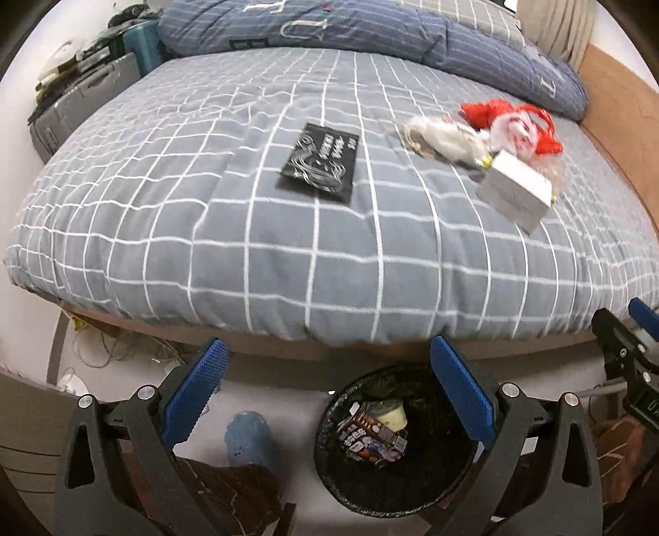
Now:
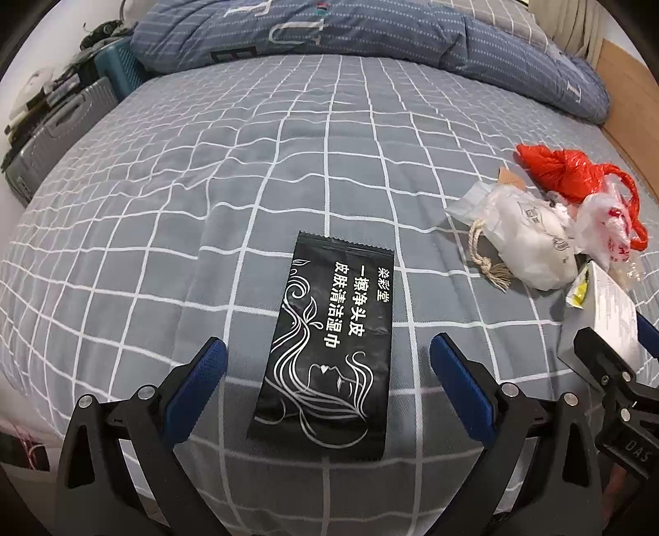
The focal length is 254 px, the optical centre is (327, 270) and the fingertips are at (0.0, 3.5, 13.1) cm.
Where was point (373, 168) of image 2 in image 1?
[352, 107]
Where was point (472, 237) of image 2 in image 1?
[406, 131]
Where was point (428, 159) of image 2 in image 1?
[389, 106]
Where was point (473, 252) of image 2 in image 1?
[409, 141]
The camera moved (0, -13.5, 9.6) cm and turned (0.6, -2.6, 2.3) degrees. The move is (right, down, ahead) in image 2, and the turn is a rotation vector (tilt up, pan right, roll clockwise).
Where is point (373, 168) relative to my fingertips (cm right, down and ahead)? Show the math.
Match in image 1: (352, 107)
Lens distortion: too large to triangulate
Depth by eye: about 19.8 cm
Right of the camera: about 3.9 cm
Down from the camera: about -8.6 cm
Offset = (right, down, depth) - fingertips = (3.9, -8.6, 19.8) - (0.0, 3.5, 13.1) = (3.9, -12.1, 6.7) cm
Would closing now pinch that exact spot? no
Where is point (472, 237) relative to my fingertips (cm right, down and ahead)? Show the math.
Match in image 1: (406, 131)
Lens distortion: too large to triangulate
Depth by eye: about 14.4 cm
Right of the camera: about 9.4 cm
Down from the camera: about -2.1 cm
Offset = (right, down, depth) - fingertips = (9.4, -2.1, 14.4) - (0.0, 3.5, 13.1) = (9.4, -5.6, 1.3) cm
Would closing now pinch that exact spot? no
